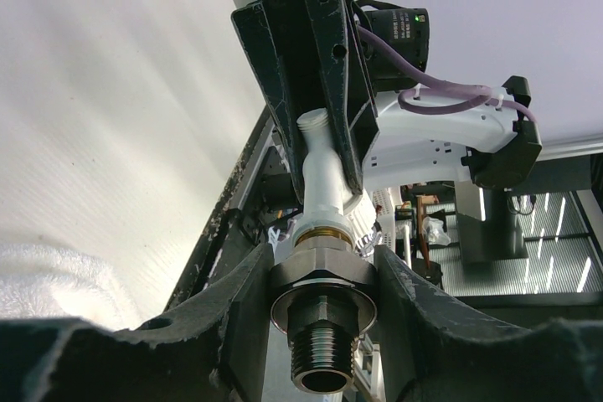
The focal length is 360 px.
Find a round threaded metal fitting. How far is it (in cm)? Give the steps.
Position in the image: (322, 345)
Opposite edges: (292, 359), (353, 359)
Span in pixels = 353 - 292 = 61 px
Physical span ≈ 1.8 cm
Depth = focal length × physical span / span in pixels = 360 × 1.8 / 61 = 10.6 cm
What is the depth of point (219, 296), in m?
0.088
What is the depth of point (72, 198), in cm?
31.5
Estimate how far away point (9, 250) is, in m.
0.232
